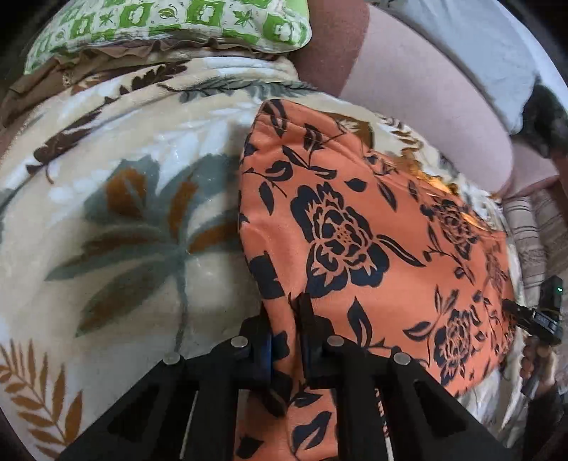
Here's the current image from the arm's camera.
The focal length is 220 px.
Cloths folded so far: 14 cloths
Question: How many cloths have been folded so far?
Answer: 14 cloths

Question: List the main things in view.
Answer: floral cloth, leaf-print cover, green and white pillow, pinkish cushion, black grippers

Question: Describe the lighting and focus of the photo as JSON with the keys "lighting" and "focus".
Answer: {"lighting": "soft and fairly even", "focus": "mostly clear on the cloth, softer in the background"}

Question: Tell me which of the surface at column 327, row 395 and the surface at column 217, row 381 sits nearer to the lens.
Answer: Weighing the surface at column 327, row 395 against the surface at column 217, row 381 for camera distance, the nearer is the surface at column 217, row 381.

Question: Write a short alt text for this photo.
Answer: A black gripper holds an orange cloth with a dark floral print over a cream leaf-patterned cover.

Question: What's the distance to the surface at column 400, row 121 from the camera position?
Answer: The camera depth at the surface at column 400, row 121 is 32.7 centimetres.

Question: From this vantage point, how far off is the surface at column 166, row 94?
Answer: The camera's distance to the surface at column 166, row 94 comes out to 15.4 centimetres.

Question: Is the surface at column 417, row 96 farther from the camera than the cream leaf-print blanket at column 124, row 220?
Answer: Yep

